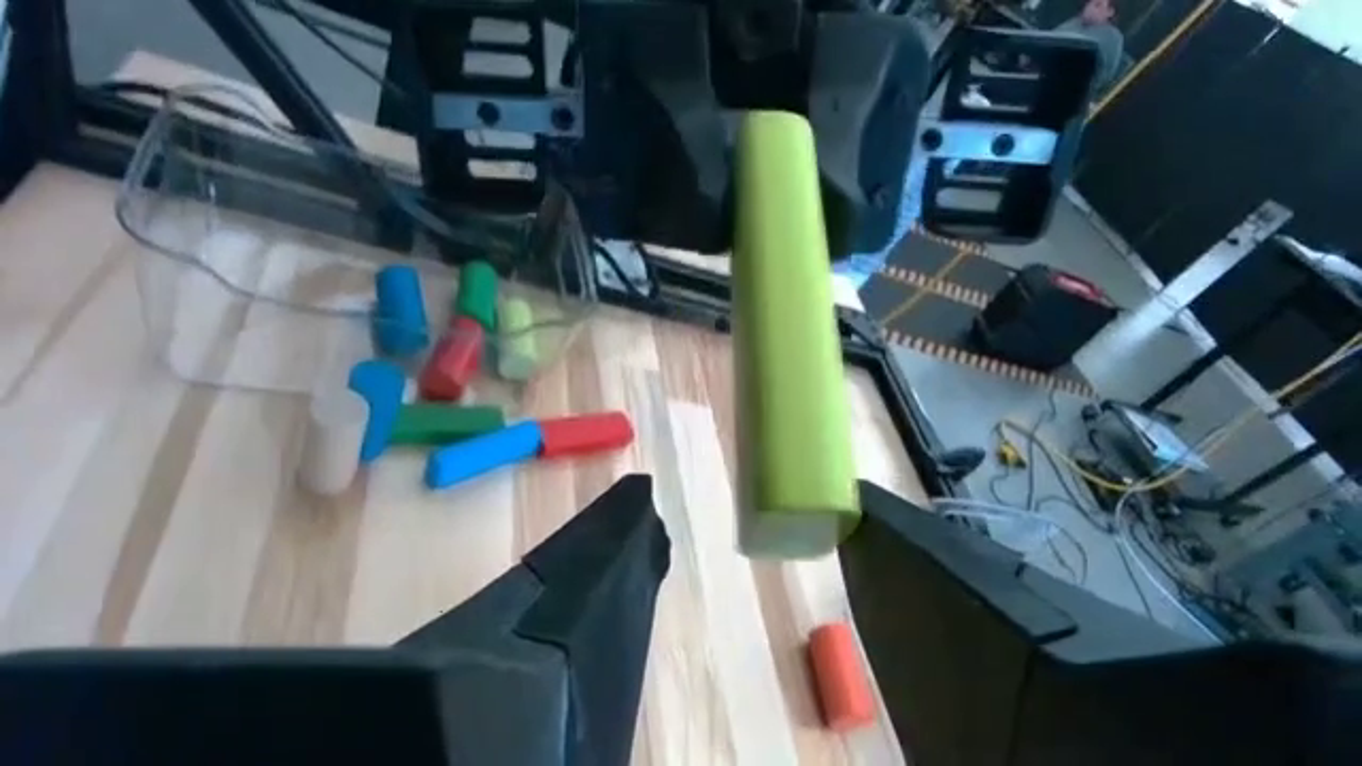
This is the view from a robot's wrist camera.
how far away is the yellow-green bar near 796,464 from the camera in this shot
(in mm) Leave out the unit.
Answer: 95
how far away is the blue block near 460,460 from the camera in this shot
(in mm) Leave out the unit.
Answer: 428
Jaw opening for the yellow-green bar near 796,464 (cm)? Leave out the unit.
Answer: 1.5
